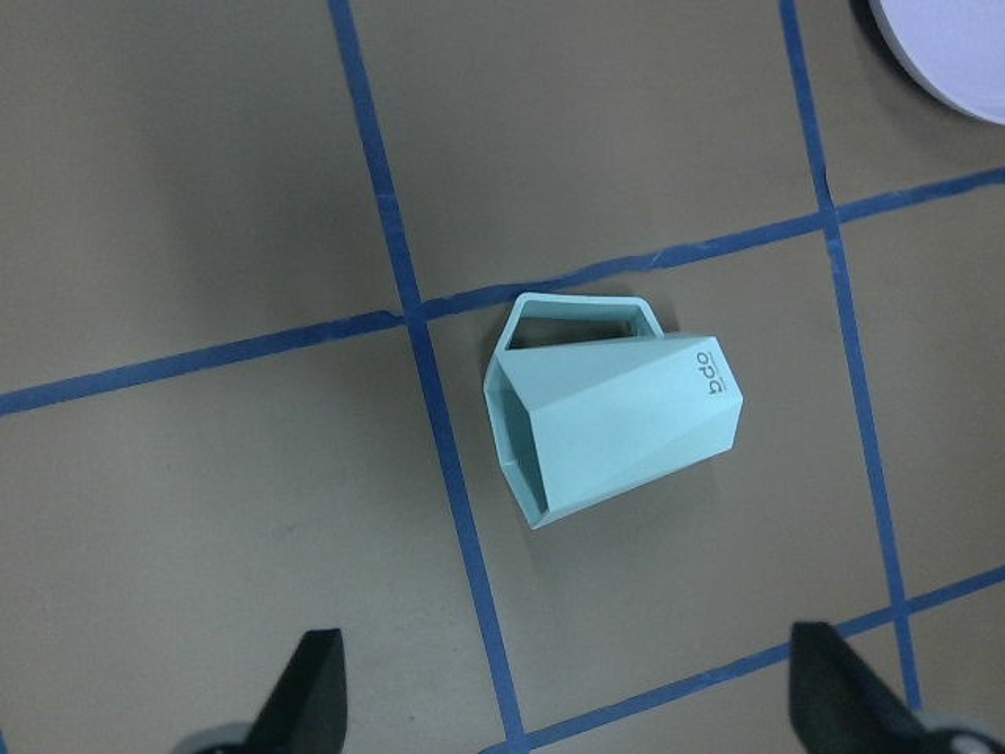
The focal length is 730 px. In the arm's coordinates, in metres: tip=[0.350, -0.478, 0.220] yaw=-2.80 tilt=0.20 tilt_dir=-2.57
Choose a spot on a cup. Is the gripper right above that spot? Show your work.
Cup: pixel (614, 431)
Where the gripper would land: (447, 466)
Gap right in the image ≈ 0.065 m
Gap up in the image ≈ 0.026 m
Image right, in the arm's axes = (cos(yaw), sin(yaw)) = (cos(-2.80), sin(-2.80)) = (-0.942, -0.335)
Image up, in the arm's axes = (-sin(yaw), cos(yaw)) = (0.335, -0.942)
Move = gap right * image right + gap up * image up = 0.065 * (-0.942, -0.335) + 0.026 * (0.335, -0.942) = (-0.053, -0.046) m
Target = tip + move = (0.350, -0.478) + (-0.053, -0.046) = (0.297, -0.524) m
Distance to move = sqrt((-0.053)^2 + (-0.046)^2) = 0.070 m
Lined up (within 0.02 m)? 0.070 >= 0.02, so no
